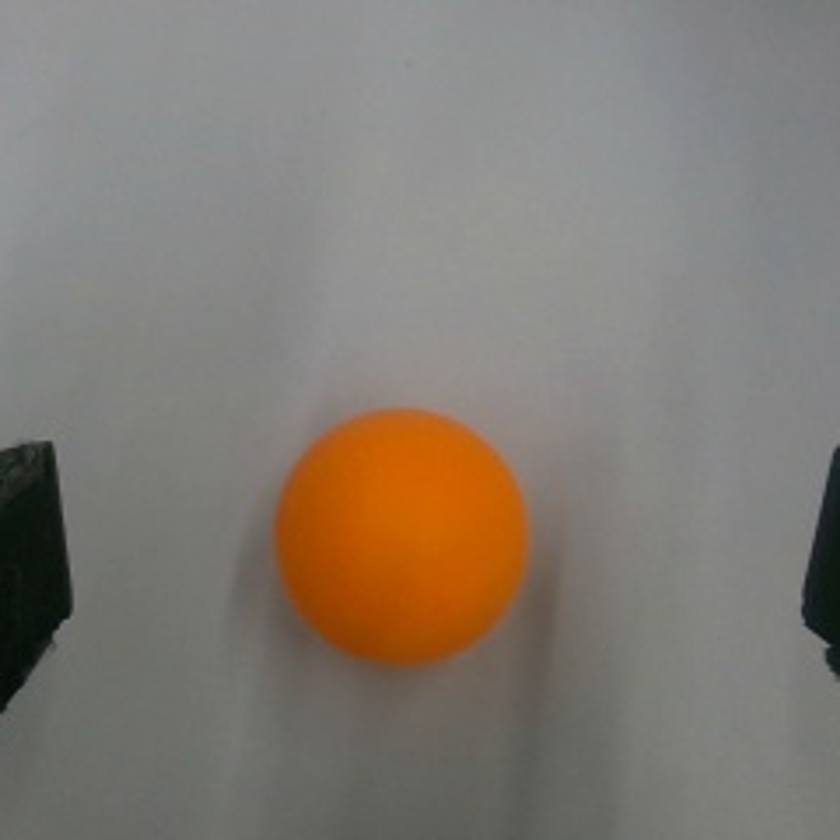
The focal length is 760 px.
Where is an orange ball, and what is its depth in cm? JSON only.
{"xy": [400, 516], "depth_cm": 10.6}
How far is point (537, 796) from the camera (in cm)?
13.2
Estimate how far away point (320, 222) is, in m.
0.162
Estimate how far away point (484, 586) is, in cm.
11.1
